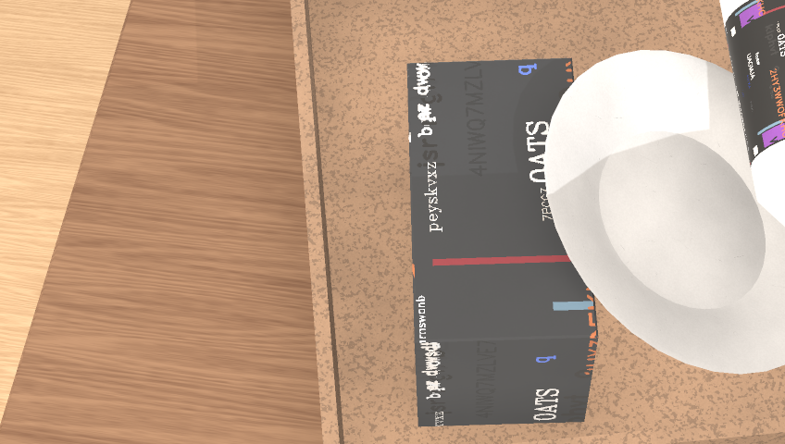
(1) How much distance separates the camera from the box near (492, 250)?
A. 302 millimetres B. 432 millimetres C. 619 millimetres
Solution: C
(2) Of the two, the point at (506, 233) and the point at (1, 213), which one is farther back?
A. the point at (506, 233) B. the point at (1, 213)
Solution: B
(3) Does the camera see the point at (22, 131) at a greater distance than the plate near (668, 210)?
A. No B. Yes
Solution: B
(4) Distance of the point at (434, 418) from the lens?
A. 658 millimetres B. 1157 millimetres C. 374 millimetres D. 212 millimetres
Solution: A
